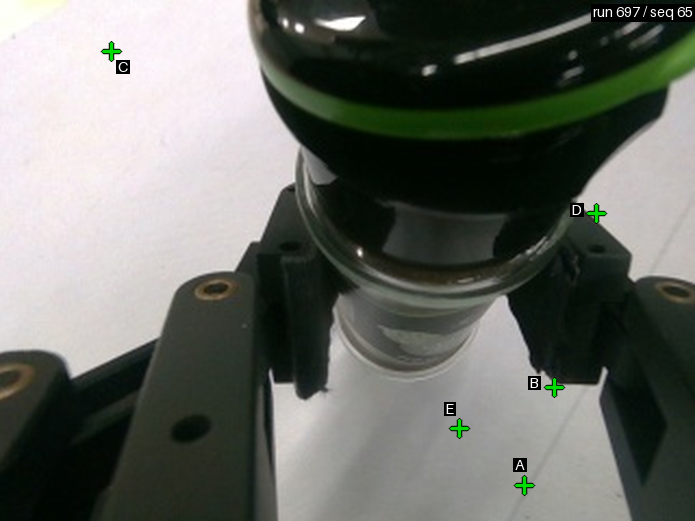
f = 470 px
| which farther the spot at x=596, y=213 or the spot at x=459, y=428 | The spot at x=596, y=213. |
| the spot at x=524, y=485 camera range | 14.6 centimeters. |
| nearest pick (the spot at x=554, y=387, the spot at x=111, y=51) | The spot at x=554, y=387. |
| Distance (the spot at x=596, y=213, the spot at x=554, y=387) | 7.5 centimeters. |
